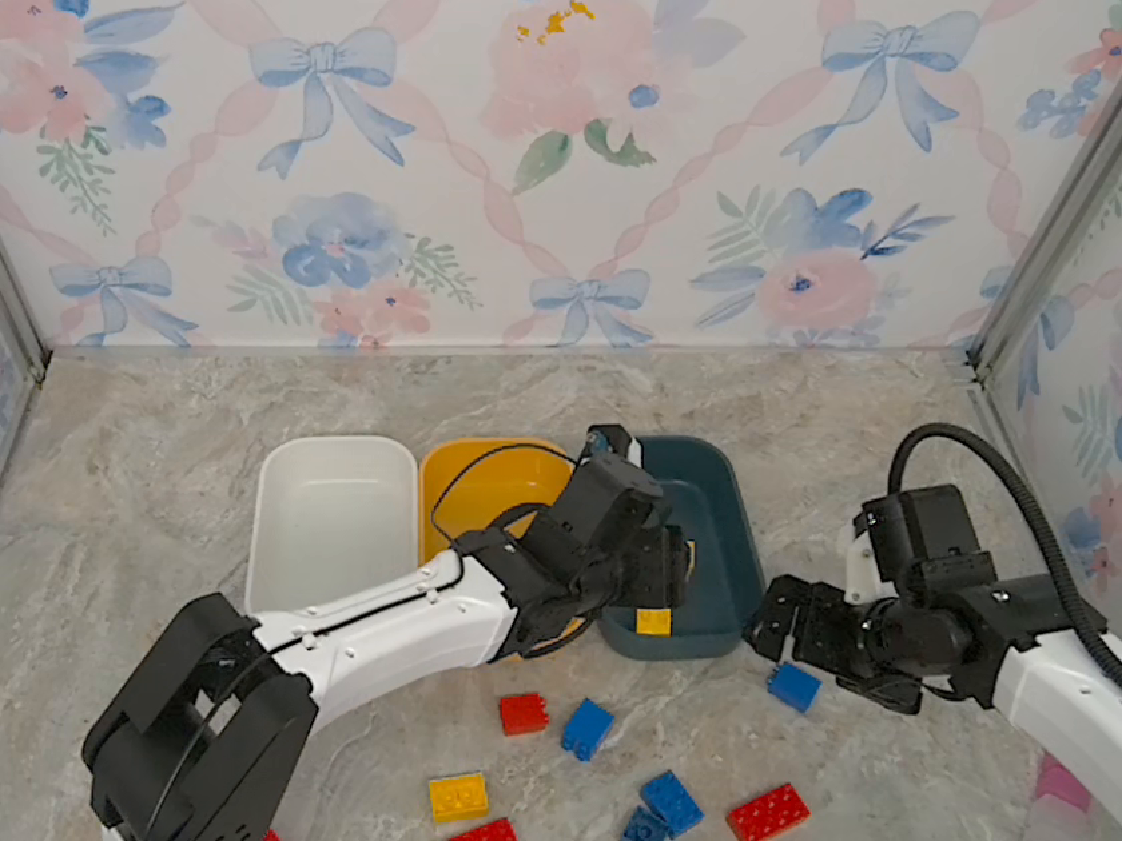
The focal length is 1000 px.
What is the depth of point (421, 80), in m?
0.996
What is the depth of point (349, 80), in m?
0.997
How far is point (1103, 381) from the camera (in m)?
1.055
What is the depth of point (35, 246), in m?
1.140
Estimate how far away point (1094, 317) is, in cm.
107.9
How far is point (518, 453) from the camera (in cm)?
77.2
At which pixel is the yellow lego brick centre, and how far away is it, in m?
(458, 798), 0.882 m
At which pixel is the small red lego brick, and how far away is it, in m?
(521, 716), 0.937 m
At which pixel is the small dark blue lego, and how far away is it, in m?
(645, 834), 0.852 m
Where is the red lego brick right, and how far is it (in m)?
(783, 810), 0.862 m
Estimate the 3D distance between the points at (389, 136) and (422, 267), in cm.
17.5
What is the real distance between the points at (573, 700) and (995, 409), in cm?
69.7
